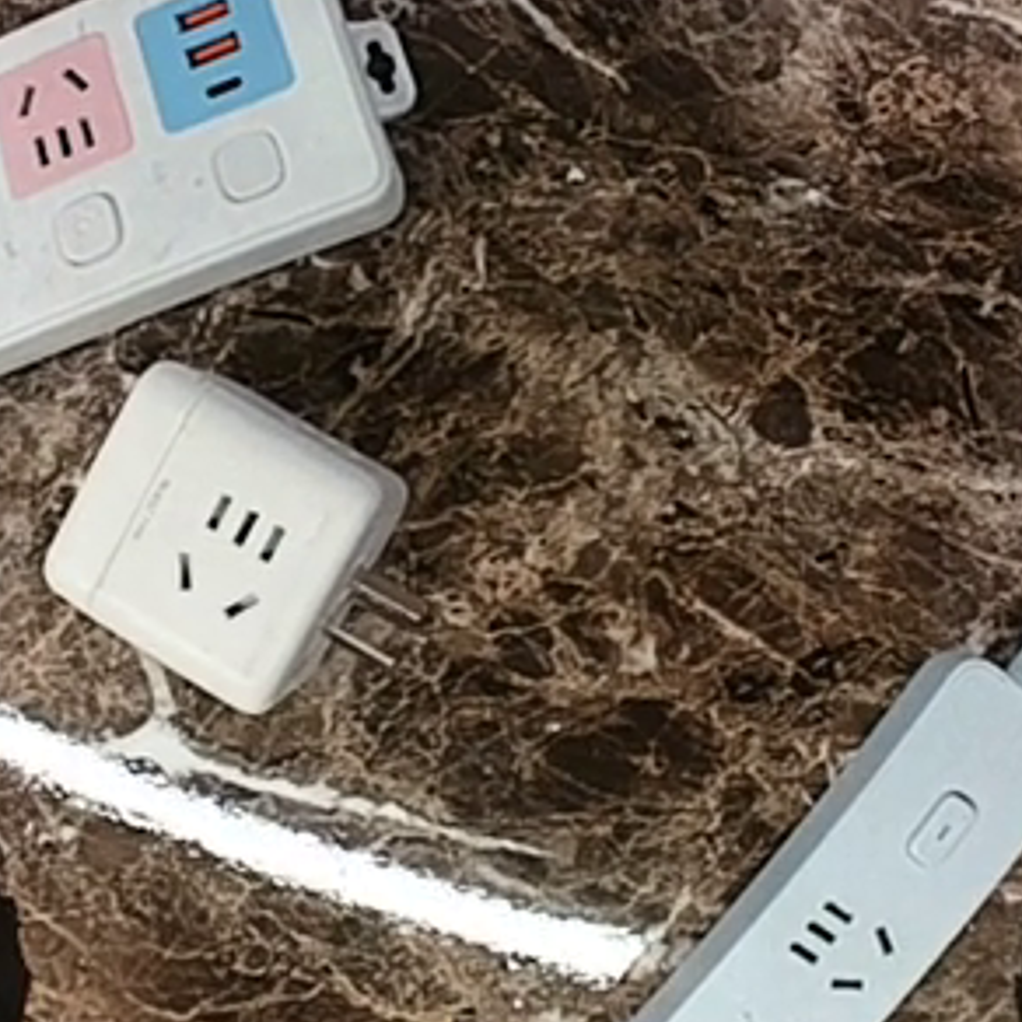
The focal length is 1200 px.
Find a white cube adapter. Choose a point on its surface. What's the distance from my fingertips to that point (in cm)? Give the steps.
Where the fingertips would meet: at (528, 951), depth ≈ 9.4 cm
White cube adapter: at (229, 533), depth ≈ 23.5 cm
Forward = object depth - fingertip depth = 23.5 - 9.4 = 14.1 cm
Right of the fingertips ≈ -6.0 cm
Down from the fingertips ≈ -1.3 cm
Straight-line distance = sqrt(forward^2 + right^2 + down^2) = sqrt(14.1^2 + (-6.0)^2 + (-1.3)^2) = 15.4 cm
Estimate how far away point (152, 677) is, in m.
0.289
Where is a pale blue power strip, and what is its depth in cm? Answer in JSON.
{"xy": [820, 971], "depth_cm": 24.9}
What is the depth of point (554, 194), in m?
0.300
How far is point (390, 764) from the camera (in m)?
0.285
